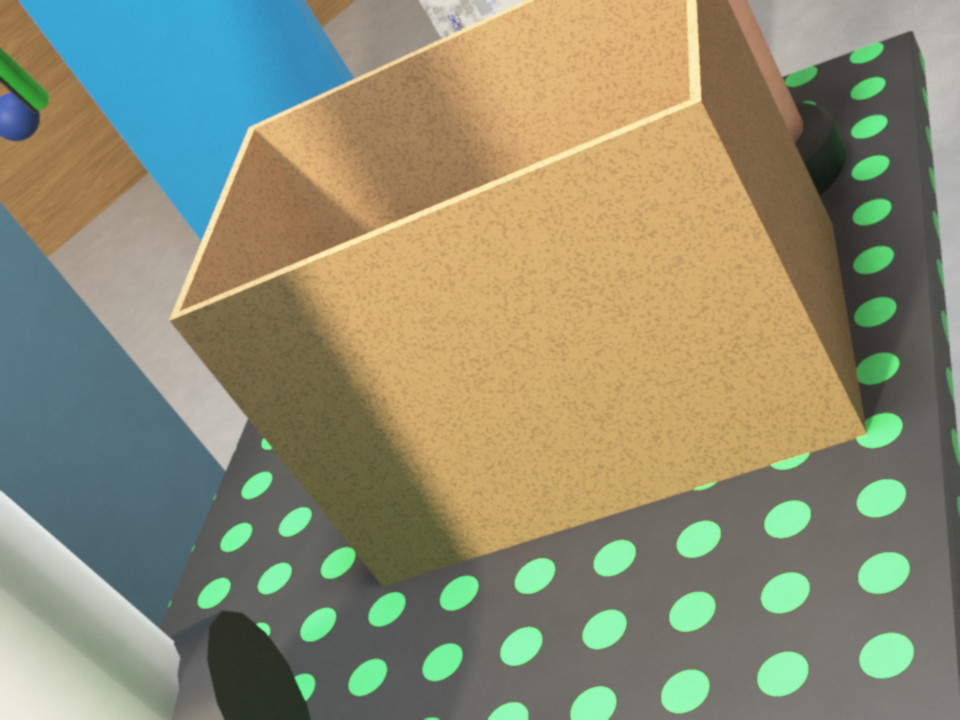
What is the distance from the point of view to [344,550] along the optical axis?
0.946 meters

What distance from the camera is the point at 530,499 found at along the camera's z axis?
84.3 centimetres

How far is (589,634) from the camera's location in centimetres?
78.3

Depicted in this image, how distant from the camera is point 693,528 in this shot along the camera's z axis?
2.637 ft

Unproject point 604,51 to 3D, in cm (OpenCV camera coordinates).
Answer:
(7.3, -18.1, 88.0)

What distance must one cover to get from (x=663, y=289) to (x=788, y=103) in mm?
277

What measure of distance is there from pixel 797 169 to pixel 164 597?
78.0 cm

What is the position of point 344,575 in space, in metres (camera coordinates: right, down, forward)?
(-0.084, 0.133, 0.927)

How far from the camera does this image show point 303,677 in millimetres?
873

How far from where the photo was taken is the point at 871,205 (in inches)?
37.04

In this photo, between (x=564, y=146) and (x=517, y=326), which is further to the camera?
(x=564, y=146)

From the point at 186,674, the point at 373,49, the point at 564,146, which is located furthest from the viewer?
the point at 373,49

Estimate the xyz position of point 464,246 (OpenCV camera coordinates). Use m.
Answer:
(-0.008, -0.056, 0.739)

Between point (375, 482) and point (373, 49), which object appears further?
point (373, 49)

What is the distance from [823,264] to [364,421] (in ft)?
0.904

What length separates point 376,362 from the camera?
791 mm

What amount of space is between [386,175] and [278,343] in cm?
19.8

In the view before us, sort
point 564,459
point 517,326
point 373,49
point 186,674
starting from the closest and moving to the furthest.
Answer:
point 186,674, point 517,326, point 564,459, point 373,49

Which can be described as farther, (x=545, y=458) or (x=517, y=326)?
(x=545, y=458)

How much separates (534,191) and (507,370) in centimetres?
11.2

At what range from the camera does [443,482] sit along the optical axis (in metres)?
0.841

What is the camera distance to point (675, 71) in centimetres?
88.4

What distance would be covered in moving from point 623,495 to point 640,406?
6.6 centimetres
